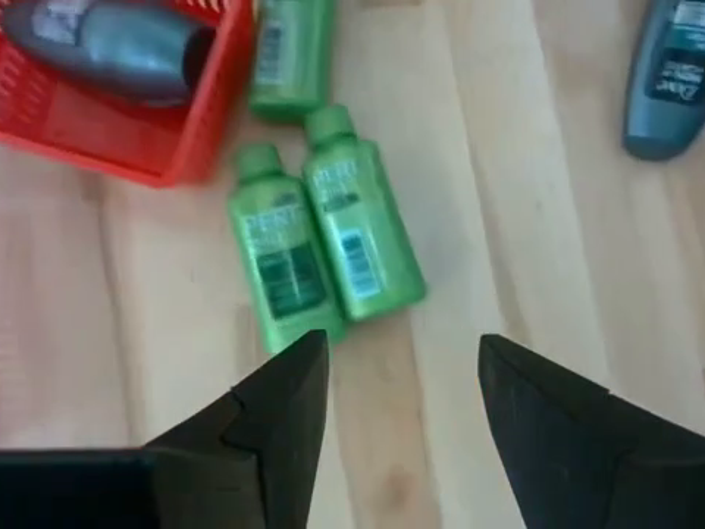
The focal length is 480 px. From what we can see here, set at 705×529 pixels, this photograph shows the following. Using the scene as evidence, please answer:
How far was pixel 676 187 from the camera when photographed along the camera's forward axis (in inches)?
9.63

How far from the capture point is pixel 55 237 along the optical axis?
0.243 meters

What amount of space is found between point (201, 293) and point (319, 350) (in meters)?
0.160

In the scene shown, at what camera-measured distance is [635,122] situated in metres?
0.219

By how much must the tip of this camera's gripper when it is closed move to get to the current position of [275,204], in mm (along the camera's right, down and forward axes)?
(-47, -47, 108)

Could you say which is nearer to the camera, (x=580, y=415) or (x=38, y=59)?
(x=580, y=415)

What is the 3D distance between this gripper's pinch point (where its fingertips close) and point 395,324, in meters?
0.128

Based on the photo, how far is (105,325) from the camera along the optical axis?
9.34 inches

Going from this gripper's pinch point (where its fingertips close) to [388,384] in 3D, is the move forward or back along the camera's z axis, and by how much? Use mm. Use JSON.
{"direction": "forward", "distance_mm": 124}

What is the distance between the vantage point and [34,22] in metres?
0.222

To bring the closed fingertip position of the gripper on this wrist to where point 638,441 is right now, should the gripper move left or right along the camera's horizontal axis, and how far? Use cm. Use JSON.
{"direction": "right", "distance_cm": 2.5}

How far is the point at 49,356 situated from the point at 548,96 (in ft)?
0.948

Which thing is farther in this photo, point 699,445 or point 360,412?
point 360,412

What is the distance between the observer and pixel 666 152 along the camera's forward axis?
221mm

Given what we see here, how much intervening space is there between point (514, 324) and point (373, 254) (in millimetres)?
83

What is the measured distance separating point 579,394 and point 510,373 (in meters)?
0.015

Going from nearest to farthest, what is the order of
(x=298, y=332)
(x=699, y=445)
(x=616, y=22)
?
(x=699, y=445) < (x=298, y=332) < (x=616, y=22)

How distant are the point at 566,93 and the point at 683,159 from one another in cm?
7.0

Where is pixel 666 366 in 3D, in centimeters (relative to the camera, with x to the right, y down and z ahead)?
(15.8, 5.1, 23.4)

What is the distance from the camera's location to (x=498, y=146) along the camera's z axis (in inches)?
9.80

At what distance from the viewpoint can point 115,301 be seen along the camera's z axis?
0.239 metres

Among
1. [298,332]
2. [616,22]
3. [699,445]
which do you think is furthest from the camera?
[616,22]

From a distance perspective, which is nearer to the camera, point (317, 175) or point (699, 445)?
point (699, 445)

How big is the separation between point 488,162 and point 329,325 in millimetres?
119

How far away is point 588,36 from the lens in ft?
0.838

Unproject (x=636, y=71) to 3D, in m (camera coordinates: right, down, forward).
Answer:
(0.133, -0.090, 0.219)

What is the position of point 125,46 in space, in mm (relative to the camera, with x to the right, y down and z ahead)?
(-98, -95, 207)
